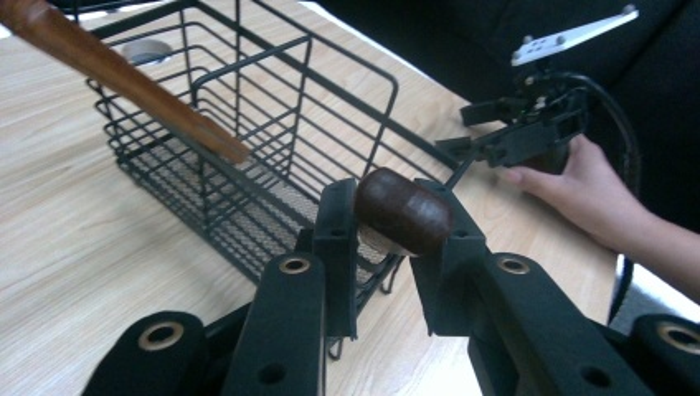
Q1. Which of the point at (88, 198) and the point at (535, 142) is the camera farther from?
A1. The point at (535, 142)

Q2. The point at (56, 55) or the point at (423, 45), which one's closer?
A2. The point at (56, 55)

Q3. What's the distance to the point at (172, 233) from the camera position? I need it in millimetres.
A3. 262 mm

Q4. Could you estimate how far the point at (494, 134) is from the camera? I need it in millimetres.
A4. 333 mm

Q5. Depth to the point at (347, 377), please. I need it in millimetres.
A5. 229 mm

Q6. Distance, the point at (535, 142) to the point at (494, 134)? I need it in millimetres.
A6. 36 mm

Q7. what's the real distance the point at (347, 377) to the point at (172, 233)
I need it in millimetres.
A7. 160 mm

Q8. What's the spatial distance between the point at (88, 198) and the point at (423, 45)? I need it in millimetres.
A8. 1180 mm

